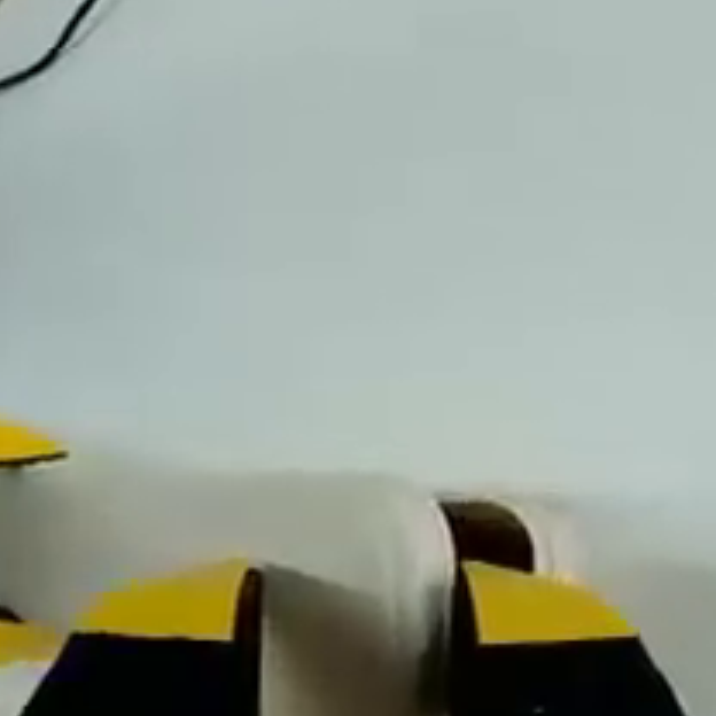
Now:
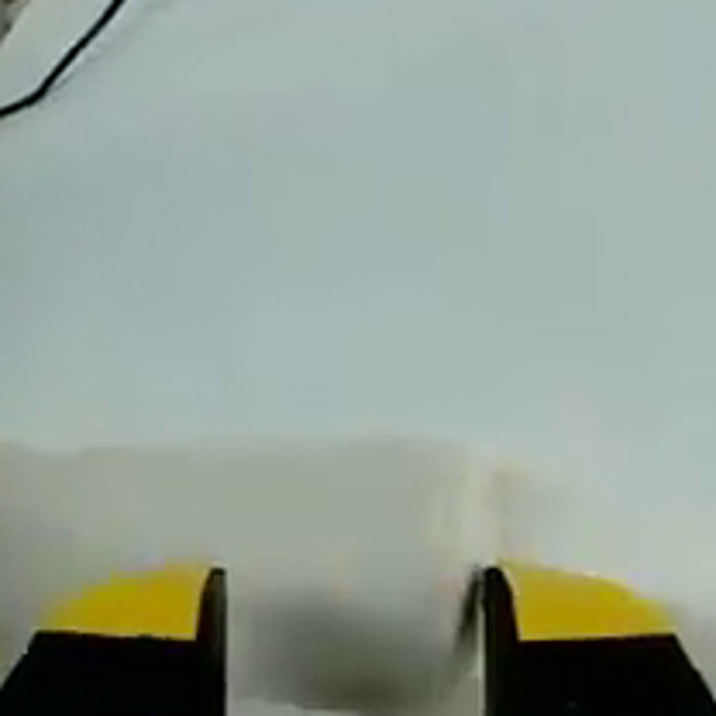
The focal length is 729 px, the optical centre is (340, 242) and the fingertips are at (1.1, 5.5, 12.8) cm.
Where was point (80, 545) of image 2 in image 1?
[148, 554]
